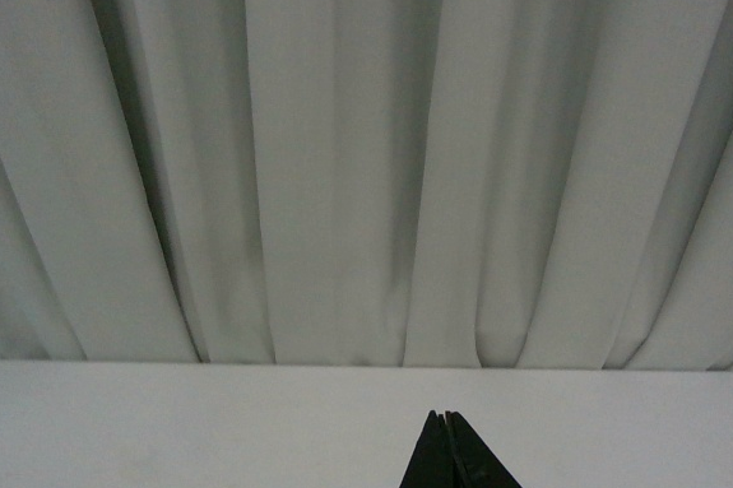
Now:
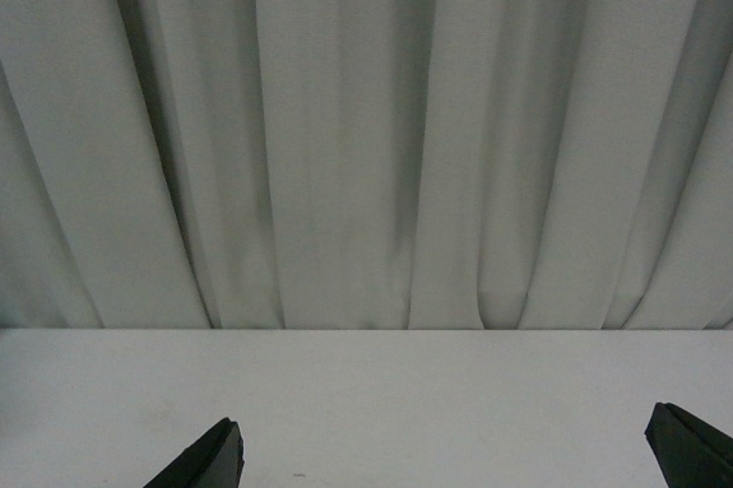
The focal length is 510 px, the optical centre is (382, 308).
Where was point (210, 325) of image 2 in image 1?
[198, 359]
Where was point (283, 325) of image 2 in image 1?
[274, 360]
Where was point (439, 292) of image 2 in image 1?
[436, 331]
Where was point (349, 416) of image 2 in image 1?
[341, 466]
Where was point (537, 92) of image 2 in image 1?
[543, 132]
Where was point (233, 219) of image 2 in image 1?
[222, 255]
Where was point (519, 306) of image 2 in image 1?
[518, 346]
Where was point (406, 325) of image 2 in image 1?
[401, 362]
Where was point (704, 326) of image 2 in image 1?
[707, 368]
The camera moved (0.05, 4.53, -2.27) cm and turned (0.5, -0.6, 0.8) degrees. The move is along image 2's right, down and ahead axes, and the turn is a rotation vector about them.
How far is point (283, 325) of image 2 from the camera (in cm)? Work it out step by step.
Same point in image 1: (274, 360)
Lens distortion: small
Without the rotation = (274, 360) rotated by (-0.5, 0.6, -0.8) degrees = (280, 366)
Parallax in y = 366 - 325 = 41 px
Pixels from centre = 366 - 308 = 58 px
Depth = (focal length × move down - pixels from centre × move ahead) / parallax = (510 × 4.53 - 58 × (-2.27)) / 41 = (2310.3 - (-131.66)) / 41 = 2441.96 / 41 = 59.6 cm
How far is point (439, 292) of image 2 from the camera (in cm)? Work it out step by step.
Same point in image 1: (436, 331)
Lens distortion: small
Without the rotation = (436, 331) rotated by (-0.5, 0.6, -0.8) degrees = (442, 335)
Parallax in y = 335 - 292 = 43 px
Pixels from centre = 335 - 308 = 27 px
Depth = (focal length × move down - pixels from centre × move ahead) / parallax = (510 × 4.53 - 27 × (-2.27)) / 43 = (2310.3 - (-61.29)) / 43 = 2371.59 / 43 = 55.2 cm
